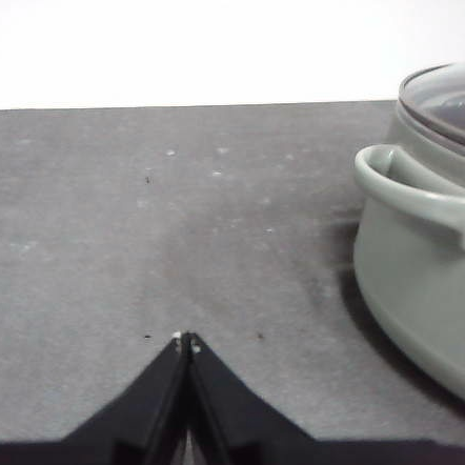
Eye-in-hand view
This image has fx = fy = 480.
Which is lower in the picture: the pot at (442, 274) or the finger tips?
the finger tips
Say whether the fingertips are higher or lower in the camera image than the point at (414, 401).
higher
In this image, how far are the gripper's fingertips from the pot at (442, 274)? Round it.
16 centimetres
